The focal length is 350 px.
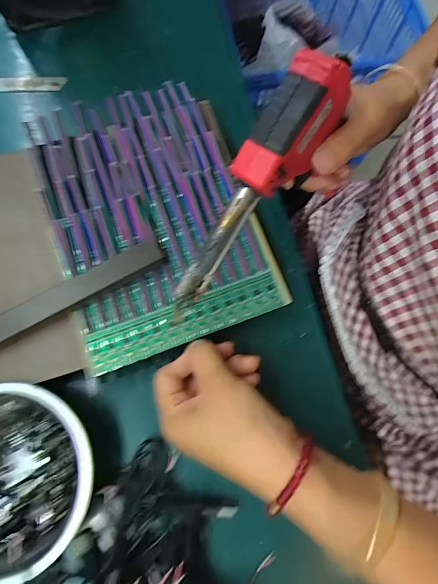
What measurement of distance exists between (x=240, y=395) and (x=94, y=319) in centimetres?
13.1

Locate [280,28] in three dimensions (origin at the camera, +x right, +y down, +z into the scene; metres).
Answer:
(0.154, -0.659, 0.887)

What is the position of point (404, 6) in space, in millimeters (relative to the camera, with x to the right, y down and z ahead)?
(508, -779, 969)

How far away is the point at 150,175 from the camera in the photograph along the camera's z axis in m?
0.303

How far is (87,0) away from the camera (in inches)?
15.20

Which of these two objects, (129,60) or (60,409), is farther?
(129,60)

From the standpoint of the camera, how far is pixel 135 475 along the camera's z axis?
275mm

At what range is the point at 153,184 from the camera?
301 mm

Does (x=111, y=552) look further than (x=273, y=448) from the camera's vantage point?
Yes

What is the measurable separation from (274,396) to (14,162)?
0.973 ft

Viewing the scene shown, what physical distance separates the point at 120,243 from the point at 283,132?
0.516ft

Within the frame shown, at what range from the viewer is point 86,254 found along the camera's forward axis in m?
0.290

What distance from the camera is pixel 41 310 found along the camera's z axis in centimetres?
25.9

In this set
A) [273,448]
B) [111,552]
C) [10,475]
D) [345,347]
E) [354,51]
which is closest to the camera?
[273,448]

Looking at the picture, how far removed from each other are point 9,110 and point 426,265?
1.315 feet

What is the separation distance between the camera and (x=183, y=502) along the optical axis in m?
0.264

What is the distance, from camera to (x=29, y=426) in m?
0.280

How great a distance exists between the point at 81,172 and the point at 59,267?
8.3 centimetres

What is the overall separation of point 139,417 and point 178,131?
248 millimetres

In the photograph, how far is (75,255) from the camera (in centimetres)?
28.9

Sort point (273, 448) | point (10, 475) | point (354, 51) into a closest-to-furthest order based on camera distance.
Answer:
point (273, 448) < point (10, 475) < point (354, 51)

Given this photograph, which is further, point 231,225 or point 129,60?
point 129,60

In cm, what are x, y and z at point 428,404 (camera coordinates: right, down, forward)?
(19.5, 10.5, 32.9)
